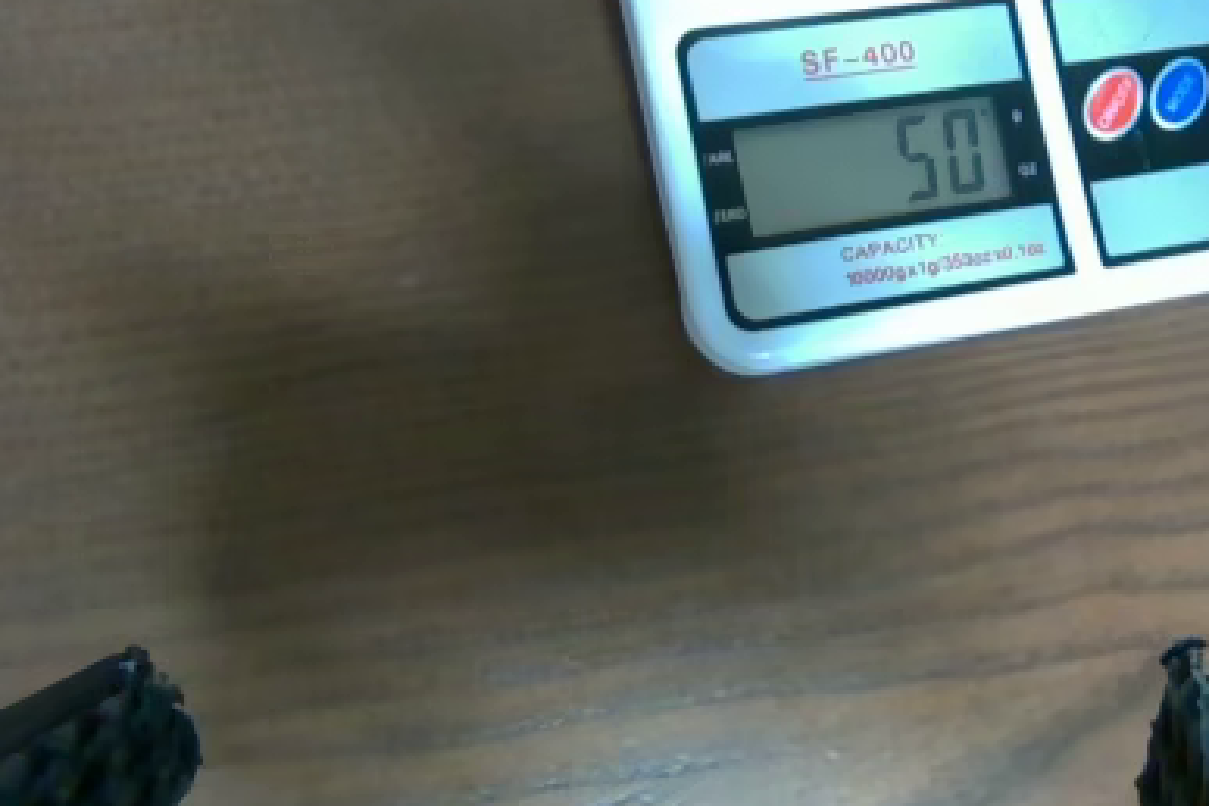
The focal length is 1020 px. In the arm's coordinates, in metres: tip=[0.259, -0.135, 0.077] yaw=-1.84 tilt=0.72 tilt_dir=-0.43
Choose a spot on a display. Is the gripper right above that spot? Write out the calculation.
Display: at (895, 164)
Spot straight below the gripper: (599, 686)
Gap right in the picture ≈ 0.050 m
Gap up in the picture ≈ 0.094 m
Picture right, in the arm's axes = (cos(yaw), sin(yaw)) = (cos(-1.84), sin(-1.84)) = (-0.266, -0.964)
Picture up, in the arm's axes = (-sin(yaw), cos(yaw)) = (0.964, -0.266)
Move = gap right × picture right + gap up × picture up = 0.050 × (-0.266, -0.964) + 0.094 × (0.964, -0.266) = (0.077, -0.073) m
Goal = tip + move = (0.259, -0.135) + (0.077, -0.073) = (0.336, -0.208) m
Length of the move = √(0.077² + (-0.073)²) = 0.106 m
Lined up (within 0.02 m)? 0.106 ≥ 0.02, so no
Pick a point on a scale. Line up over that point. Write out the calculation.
Scale: at (1004, 29)
Spot straight below the gripper: (599, 686)
Gap right in the picture ≈ 0.072 m
Gap up in the picture ≈ 0.122 m
Picture right, in the arm's axes = (cos(yaw), sin(yaw)) = (cos(-1.84), sin(-1.84)) = (-0.266, -0.964)
Picture up, in the arm's axes = (-sin(yaw), cos(yaw)) = (0.964, -0.266)
Move = gap right × picture right + gap up × picture up = 0.072 × (-0.266, -0.964) + 0.122 × (0.964, -0.266) = (0.098, -0.102) m
Goal = tip + move = (0.259, -0.135) + (0.098, -0.102) = (0.357, -0.237) m
Length of the move = √(0.098² + (-0.102)²) = 0.141 m
Lined up before the move (within 0.02 m)? 0.141 ≥ 0.02, so no
